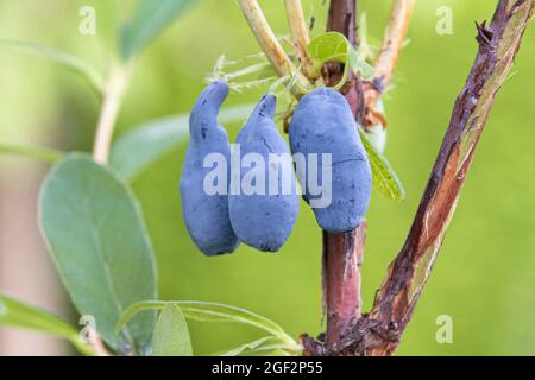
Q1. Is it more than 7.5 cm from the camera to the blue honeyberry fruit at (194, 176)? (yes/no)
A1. Yes

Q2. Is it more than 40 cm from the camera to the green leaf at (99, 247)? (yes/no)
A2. No

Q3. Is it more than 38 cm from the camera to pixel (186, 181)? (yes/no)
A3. No

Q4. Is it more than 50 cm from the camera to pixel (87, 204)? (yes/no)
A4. No

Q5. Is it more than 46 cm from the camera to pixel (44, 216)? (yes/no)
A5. No

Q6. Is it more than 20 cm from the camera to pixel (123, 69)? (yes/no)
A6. Yes

